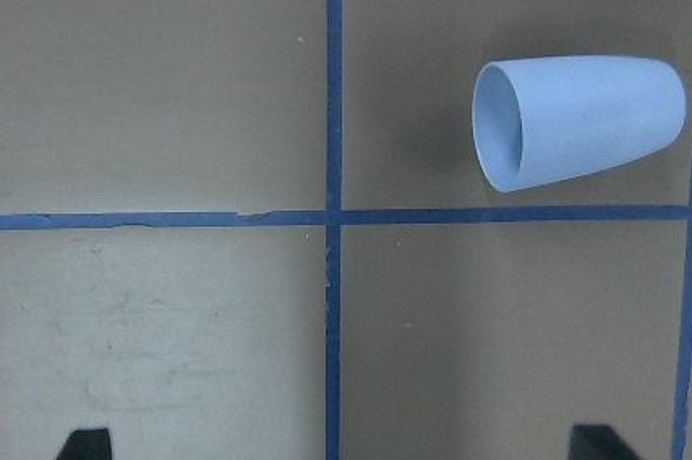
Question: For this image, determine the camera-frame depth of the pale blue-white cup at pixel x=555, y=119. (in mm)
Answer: 425

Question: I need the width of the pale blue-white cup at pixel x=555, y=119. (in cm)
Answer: 6.9

